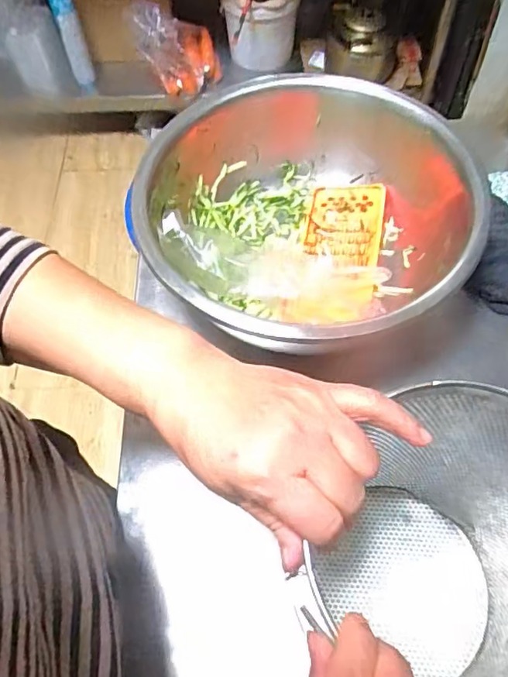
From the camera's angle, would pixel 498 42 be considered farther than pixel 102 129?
No

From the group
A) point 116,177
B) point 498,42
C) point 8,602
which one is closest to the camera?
point 8,602

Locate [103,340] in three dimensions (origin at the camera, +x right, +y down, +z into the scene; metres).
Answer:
(-0.083, 0.001, 0.295)

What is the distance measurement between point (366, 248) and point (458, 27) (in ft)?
4.274

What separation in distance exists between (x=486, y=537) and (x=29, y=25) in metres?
1.861

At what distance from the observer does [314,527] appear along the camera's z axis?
248 millimetres

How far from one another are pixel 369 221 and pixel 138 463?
1.195 feet

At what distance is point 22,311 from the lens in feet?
1.008

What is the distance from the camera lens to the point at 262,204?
0.655 m

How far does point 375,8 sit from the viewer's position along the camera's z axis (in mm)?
1704

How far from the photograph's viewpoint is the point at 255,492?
9.86 inches

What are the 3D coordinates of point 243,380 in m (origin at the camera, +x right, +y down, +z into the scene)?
(-0.006, 0.022, 0.285)

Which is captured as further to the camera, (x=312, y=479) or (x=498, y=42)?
(x=498, y=42)

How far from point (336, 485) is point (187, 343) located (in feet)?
0.364

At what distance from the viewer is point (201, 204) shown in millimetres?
625

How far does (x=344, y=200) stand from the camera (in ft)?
2.108

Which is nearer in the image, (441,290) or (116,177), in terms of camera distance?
(441,290)

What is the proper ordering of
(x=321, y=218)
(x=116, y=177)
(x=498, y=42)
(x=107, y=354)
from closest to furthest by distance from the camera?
1. (x=107, y=354)
2. (x=321, y=218)
3. (x=498, y=42)
4. (x=116, y=177)

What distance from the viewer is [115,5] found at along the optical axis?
155.1cm

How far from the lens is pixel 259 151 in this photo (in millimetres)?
644

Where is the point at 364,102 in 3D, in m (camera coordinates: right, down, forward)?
(0.124, -0.266, 0.607)

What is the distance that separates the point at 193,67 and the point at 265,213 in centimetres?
122.8

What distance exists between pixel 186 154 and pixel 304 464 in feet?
1.430
